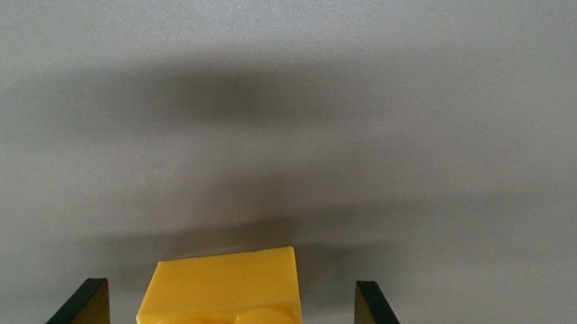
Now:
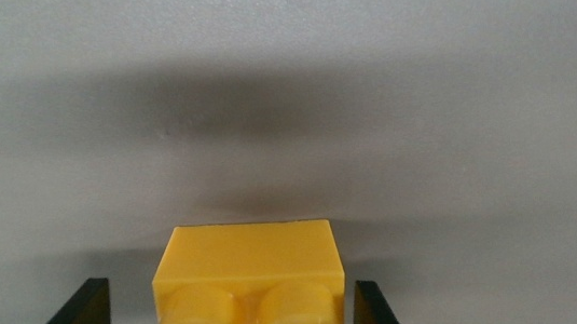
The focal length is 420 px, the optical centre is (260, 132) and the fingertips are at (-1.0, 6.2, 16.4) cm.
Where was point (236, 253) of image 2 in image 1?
[211, 284]
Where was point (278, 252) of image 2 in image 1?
[247, 281]
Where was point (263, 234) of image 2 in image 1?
[235, 264]
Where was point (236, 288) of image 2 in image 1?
[208, 317]
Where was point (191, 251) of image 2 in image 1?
[171, 284]
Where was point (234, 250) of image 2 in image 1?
[209, 280]
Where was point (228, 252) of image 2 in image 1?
[203, 283]
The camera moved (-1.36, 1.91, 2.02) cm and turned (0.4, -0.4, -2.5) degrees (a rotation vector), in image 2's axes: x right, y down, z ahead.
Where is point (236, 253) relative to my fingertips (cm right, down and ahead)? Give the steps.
Same point in image 1: (211, 284)
Lens distortion: small
With the camera's turn undone = (211, 284) rotated by (-0.4, 0.4, 2.5) degrees = (207, 285)
Shift in y = 285 - 253 = 32 px
Pixels from centre = 285 - 132 = 153 px
Depth = (focal length * move down - pixels from centre * move ahead) / shift = (420 * 1.91 - 153 * 2.02) / 32 = (802.2 - 309.06) / 32 = 493.14 / 32 = 15.4 cm
Right of the camera = (x - centre x) * depth / focal length = (236 - 260) * 15.4 / 420 = -0.9 cm
Down from the camera = (y - centre y) * depth / focal length = (253 - 132) * 15.4 / 420 = 4.4 cm
From the fingertips = (right, down, depth) - fingertips = (-0.9, 4.4, 15.4) - (-1.0, 6.2, 16.4) = (0.1, -1.8, -1.0) cm
Between the fingers? no
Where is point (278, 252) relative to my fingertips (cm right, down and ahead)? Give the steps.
Same point in image 1: (247, 281)
Lens distortion: small
With the camera's turn undone = (247, 281) rotated by (-0.4, 0.4, 2.5) degrees = (243, 284)
Shift in x = 243 - 278 = -35 px
Pixels from centre = 243 - 260 = -17 px
Depth = (focal length * move right - pixels from centre * move ahead) / shift = (420 * (-1.36) - (-17) * 2.02) / (-35) = (-571.2 - (-34.34)) / (-35) = -536.86 / (-35) = 15.3 cm
Right of the camera = (x - centre x) * depth / focal length = (278 - 260) * 15.3 / 420 = 0.7 cm
Down from the camera = (y - centre y) * depth / focal length = (252 - 132) * 15.3 / 420 = 4.4 cm
From the fingertips = (right, down, depth) - fingertips = (0.7, 4.4, 15.3) - (-1.0, 6.2, 16.4) = (1.7, -1.8, -1.1) cm
Between the fingers? no
